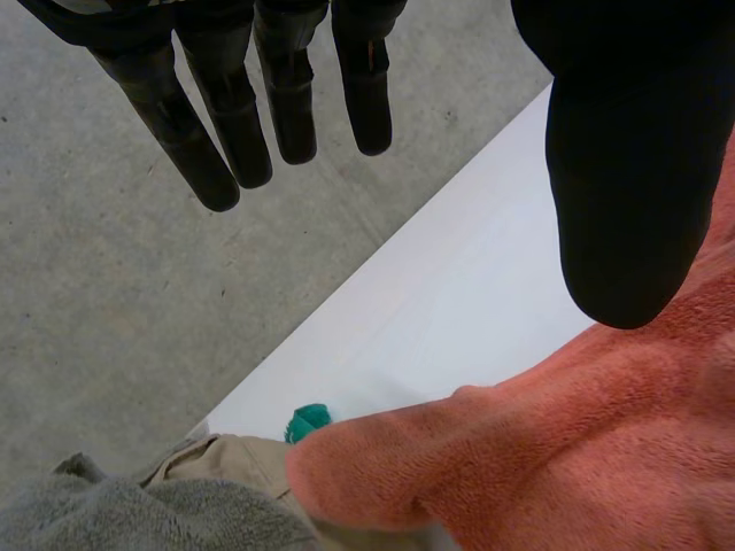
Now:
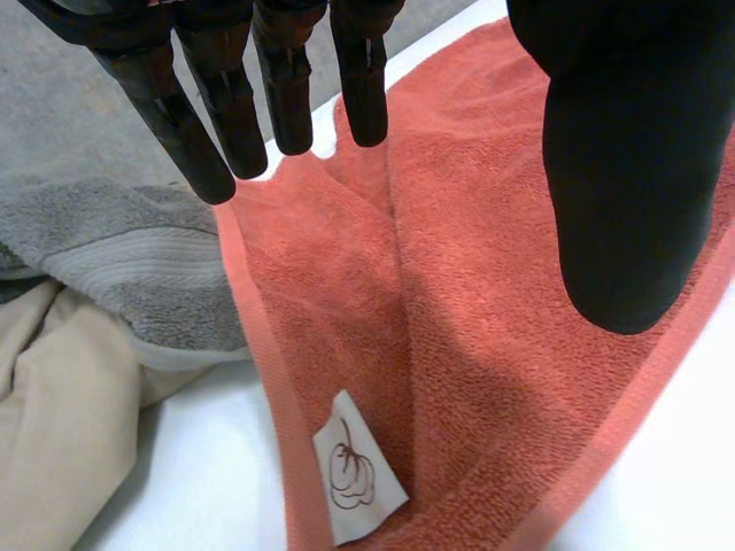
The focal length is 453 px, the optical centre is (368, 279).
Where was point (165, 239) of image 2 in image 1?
out of view
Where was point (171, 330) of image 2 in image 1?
out of view
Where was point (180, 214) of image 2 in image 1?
[232, 536]
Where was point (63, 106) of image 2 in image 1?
[87, 336]
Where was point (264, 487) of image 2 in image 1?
out of view
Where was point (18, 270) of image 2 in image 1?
out of view
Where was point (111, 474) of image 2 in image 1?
out of view
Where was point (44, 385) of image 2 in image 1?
out of view
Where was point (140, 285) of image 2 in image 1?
out of view
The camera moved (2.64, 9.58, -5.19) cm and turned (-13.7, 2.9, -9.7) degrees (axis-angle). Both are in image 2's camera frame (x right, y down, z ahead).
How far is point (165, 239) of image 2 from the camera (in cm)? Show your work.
In image 1: out of view, so can't triangulate
Depth: about 26.4 cm
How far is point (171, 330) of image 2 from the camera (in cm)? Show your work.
In image 1: out of view, so can't triangulate
Depth: about 23.9 cm
